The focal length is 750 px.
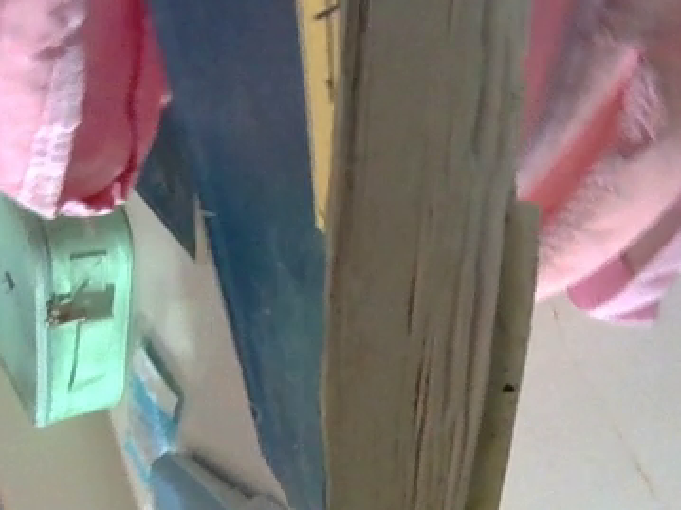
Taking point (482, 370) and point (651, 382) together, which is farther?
point (651, 382)

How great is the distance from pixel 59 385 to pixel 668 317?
2.015 feet

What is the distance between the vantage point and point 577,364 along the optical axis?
313 mm

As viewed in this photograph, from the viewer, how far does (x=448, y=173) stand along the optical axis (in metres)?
0.06

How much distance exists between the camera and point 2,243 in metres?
0.74

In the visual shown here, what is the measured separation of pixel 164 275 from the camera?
0.66m

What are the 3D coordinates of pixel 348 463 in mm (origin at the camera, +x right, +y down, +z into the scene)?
(1, 17, 61)

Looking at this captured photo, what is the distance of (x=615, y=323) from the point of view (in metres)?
0.29

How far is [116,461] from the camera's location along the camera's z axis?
899mm

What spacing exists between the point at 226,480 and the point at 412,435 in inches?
23.63

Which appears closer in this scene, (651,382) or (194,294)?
(651,382)

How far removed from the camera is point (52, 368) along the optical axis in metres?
0.71

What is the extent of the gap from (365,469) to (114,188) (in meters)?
0.23

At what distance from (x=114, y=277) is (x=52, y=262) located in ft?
0.20

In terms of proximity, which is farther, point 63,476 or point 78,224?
point 63,476

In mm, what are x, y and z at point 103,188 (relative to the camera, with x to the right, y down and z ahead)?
(-85, -23, 268)

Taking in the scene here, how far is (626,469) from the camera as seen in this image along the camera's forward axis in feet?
0.99
